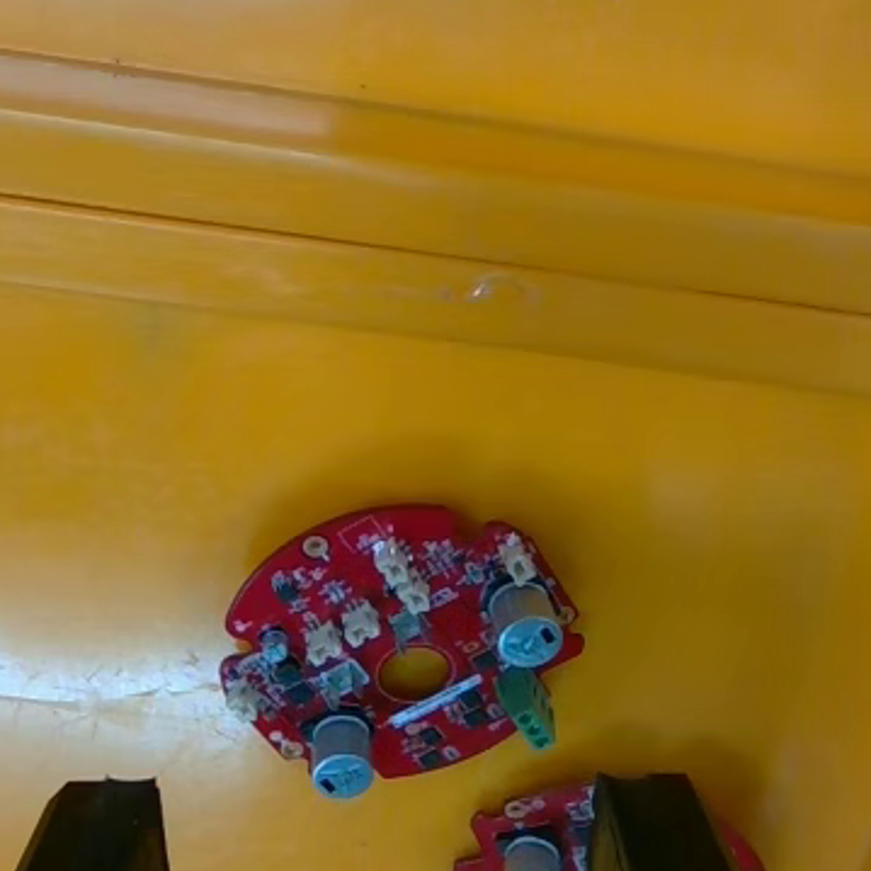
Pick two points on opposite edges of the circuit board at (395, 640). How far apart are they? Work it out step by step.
Physical span ≈ 9.1 cm
Edge pixels: (225, 697), (559, 586)
Span in pixels = √((559 − 225)² + (697 − 586)²) = 352 px
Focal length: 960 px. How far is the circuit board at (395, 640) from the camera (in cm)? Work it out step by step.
Distance = focal length × physical span / span in pixels = 960 × 9.1 / 352 = 24.8 cm
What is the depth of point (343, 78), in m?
0.216
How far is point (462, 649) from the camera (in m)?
0.252
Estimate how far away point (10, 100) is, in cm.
16.5
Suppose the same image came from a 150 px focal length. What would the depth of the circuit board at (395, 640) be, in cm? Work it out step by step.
Distance = focal length × physical span / span in pixels = 150 × 9.1 / 352 = 3.9 cm
